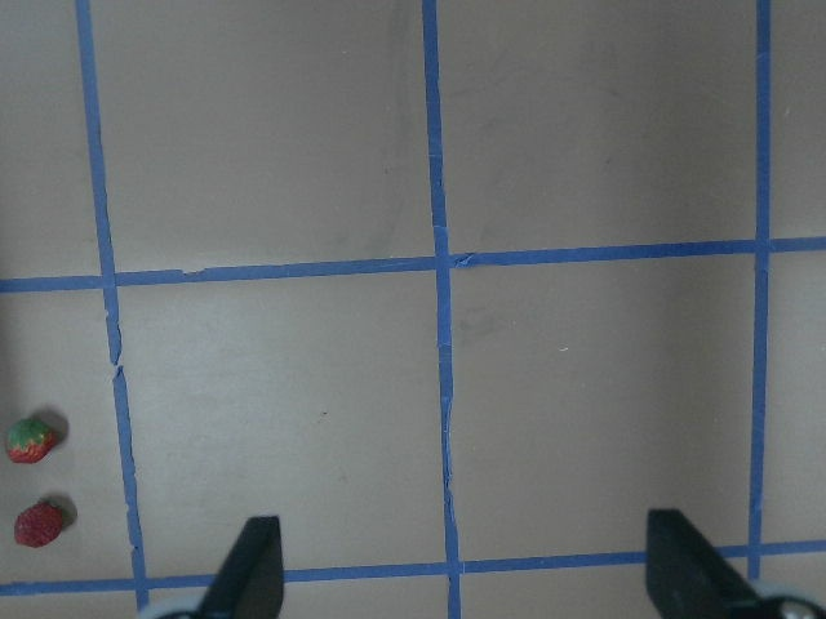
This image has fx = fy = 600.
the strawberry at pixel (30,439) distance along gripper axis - 26 centimeters
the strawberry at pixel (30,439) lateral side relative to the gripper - left
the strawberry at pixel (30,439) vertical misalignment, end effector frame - down by 6 centimeters
